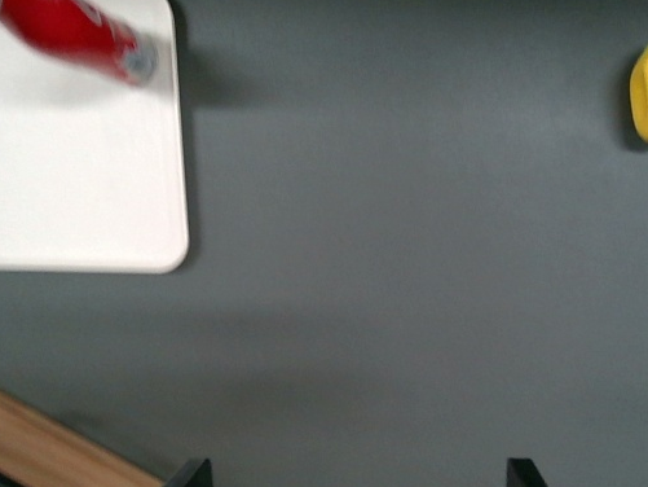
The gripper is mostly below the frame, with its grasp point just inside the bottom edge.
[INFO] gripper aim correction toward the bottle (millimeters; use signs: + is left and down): 215, -216
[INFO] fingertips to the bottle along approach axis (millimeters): 212
